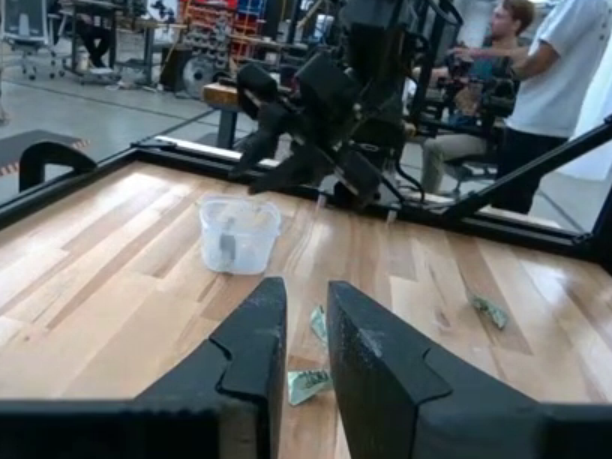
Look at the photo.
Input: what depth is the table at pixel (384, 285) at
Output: It's about 21.4 inches away.
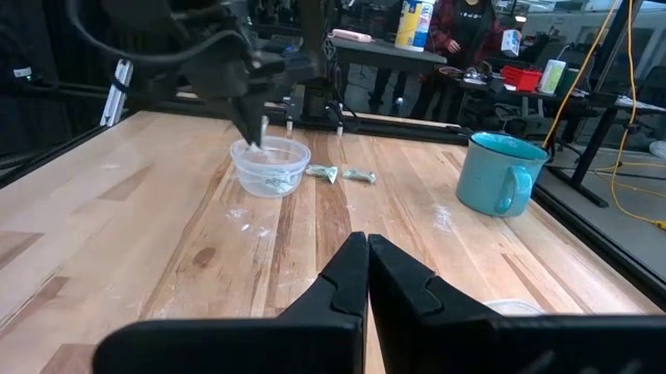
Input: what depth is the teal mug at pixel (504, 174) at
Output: It's about 17.7 inches away.
